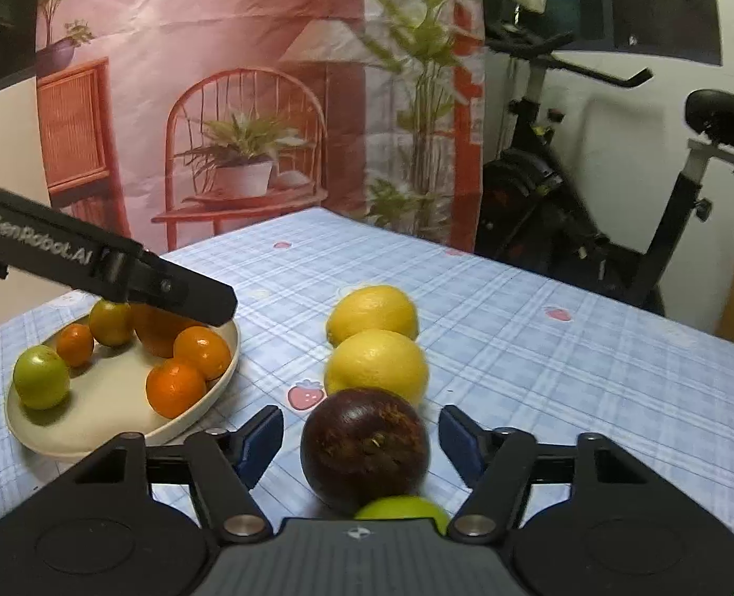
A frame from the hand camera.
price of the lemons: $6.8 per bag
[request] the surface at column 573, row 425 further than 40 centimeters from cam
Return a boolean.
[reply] false
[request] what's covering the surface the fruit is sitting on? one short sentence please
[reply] it's covered with a light blue and white checked cloth.
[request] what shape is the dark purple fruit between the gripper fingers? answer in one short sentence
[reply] it's round, like a ball.
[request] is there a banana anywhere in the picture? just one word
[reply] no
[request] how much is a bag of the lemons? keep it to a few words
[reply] $6.8 per bag
